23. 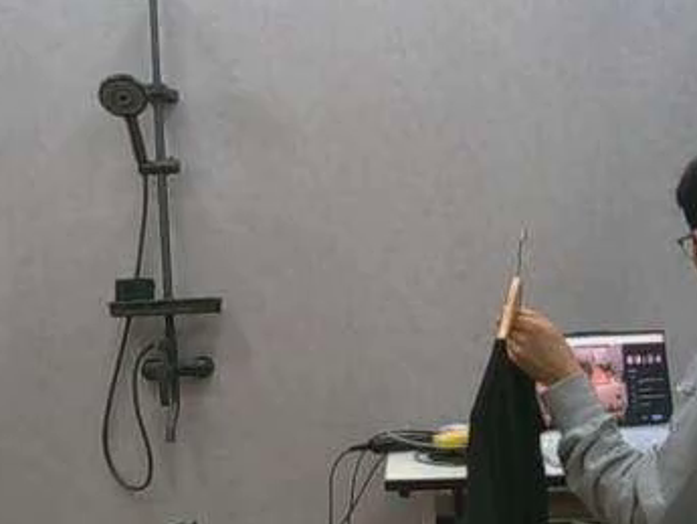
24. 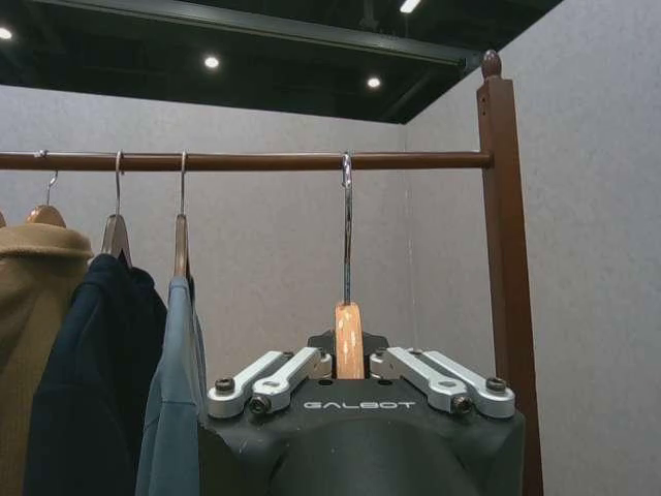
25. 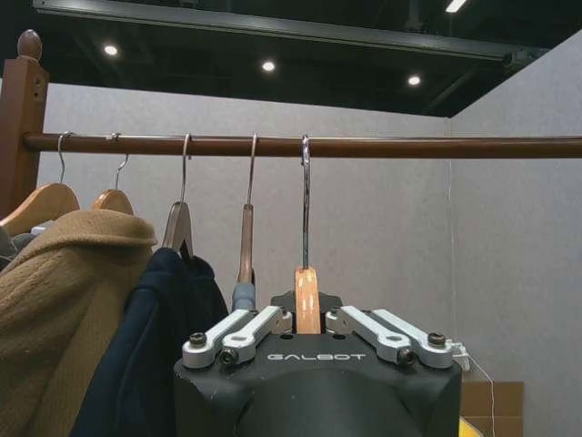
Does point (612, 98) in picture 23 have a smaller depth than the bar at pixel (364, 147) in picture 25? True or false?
false
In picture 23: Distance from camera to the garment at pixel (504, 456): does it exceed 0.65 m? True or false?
true
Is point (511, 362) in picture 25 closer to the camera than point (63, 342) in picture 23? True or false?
true
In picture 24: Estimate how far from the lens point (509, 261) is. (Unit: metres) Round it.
0.5
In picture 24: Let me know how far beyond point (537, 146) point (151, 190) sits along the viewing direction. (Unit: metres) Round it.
0.6
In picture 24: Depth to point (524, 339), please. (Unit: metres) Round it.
0.5
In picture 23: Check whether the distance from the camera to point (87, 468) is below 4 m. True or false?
true
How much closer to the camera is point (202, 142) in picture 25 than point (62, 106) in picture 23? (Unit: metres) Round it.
1.8
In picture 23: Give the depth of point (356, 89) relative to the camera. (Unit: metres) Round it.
2.1
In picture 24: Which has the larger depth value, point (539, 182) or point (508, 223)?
point (539, 182)
